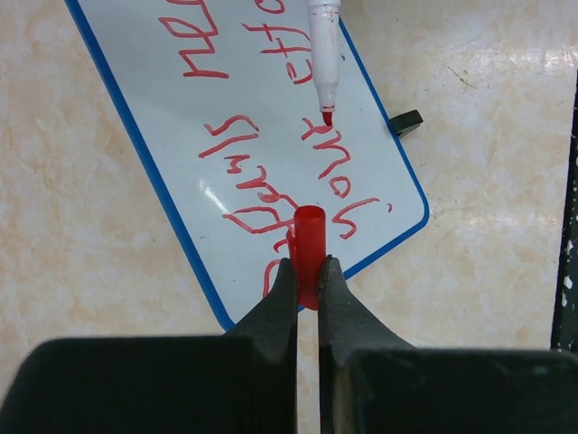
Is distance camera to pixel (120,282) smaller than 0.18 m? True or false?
false
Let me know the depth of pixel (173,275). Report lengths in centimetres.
42
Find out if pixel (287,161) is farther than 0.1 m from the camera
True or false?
true
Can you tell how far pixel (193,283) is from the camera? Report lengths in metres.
0.42
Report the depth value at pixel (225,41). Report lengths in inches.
11
